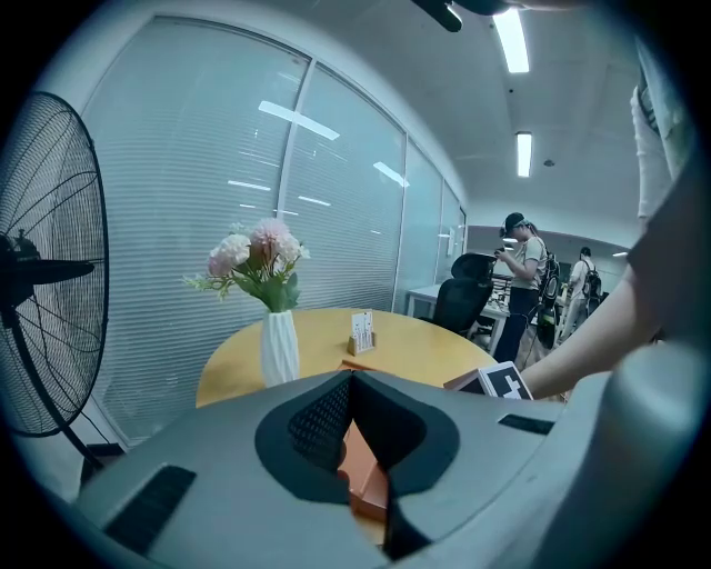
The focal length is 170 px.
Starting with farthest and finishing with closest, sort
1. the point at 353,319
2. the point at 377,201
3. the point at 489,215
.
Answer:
the point at 489,215 > the point at 377,201 > the point at 353,319

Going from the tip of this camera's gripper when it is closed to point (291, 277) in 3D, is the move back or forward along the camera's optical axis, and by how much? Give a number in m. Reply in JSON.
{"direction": "forward", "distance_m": 0.164}

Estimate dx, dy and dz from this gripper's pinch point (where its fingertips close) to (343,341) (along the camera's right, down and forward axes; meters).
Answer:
(-0.057, 0.169, 0.519)

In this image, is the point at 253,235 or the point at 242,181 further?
the point at 242,181

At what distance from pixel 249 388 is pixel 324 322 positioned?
47.4 centimetres

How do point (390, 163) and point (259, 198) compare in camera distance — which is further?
point (390, 163)

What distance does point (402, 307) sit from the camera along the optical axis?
1828mm

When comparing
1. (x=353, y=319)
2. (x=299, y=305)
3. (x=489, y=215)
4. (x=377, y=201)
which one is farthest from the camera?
(x=489, y=215)

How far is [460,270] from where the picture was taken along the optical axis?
86.1 cm

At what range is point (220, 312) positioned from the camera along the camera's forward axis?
2.041 feet

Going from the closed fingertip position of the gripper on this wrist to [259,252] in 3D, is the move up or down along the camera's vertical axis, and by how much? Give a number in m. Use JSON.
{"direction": "up", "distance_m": 0.101}

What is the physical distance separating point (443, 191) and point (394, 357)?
2712mm

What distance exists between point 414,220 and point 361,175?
0.884 m

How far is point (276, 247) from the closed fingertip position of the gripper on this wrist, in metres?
0.198

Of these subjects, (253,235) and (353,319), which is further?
(353,319)

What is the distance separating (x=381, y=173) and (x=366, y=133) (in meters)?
0.339

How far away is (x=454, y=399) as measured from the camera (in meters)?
0.056

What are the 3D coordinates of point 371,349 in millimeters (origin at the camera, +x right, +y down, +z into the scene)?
(55, 237, 587)

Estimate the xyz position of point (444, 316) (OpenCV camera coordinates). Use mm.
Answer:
(508, 183, 892)

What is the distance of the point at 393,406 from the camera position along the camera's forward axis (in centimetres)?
6.2

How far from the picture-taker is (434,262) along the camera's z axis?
233.5 cm

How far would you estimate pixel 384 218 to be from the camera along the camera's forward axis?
1.334 meters

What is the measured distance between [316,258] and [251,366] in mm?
667

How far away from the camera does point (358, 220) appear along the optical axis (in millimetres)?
1127

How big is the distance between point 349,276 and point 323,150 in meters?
0.821

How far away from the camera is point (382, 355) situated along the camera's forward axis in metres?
0.556

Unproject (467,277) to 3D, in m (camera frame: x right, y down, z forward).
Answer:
(0.631, -0.041, 0.857)
